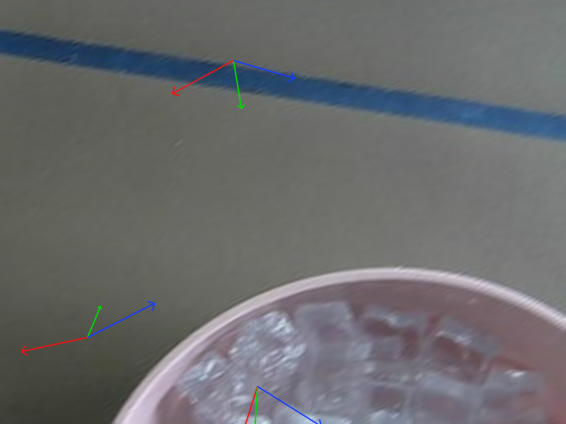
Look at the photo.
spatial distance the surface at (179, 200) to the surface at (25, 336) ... 89 mm
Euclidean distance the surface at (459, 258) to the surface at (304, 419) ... 102 mm
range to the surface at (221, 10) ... 376 mm
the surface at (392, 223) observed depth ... 379 mm
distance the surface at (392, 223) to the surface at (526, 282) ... 60 mm
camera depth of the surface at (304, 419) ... 325 mm
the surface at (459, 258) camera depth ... 381 mm
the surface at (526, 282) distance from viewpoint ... 382 mm
